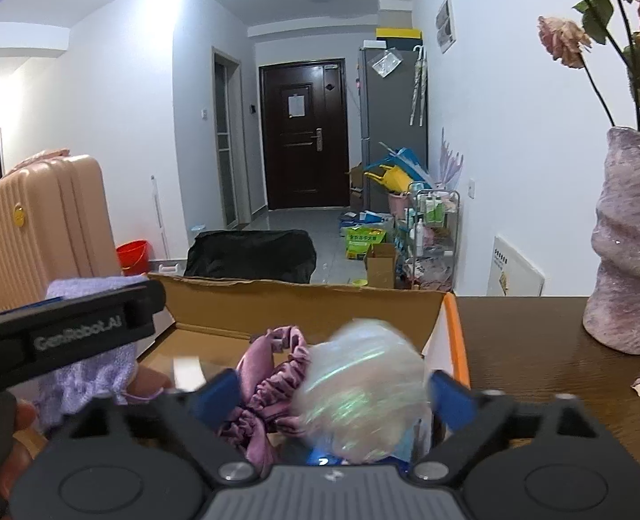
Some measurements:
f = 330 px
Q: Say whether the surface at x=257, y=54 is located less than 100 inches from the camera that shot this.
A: No
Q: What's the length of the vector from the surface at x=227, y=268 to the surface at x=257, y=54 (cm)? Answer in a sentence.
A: The segment joining the surface at x=227, y=268 and the surface at x=257, y=54 has a length of 399.1 centimetres.
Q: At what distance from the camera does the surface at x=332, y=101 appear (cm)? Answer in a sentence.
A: The z-distance from the camera to the surface at x=332, y=101 is 408.2 centimetres.
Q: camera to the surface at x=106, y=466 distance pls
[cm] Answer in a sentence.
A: Seen from the camera, the surface at x=106, y=466 lies at a depth of 4.6 centimetres.
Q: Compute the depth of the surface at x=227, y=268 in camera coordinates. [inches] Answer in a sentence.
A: In this image, the depth of the surface at x=227, y=268 is roughly 45.5 inches.
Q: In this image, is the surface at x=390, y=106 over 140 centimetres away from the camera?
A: Yes
